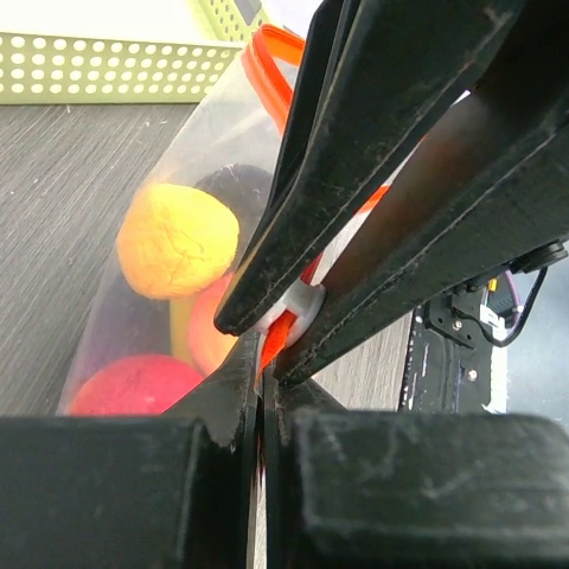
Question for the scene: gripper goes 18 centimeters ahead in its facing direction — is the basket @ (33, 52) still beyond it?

yep

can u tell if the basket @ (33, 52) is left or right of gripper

left

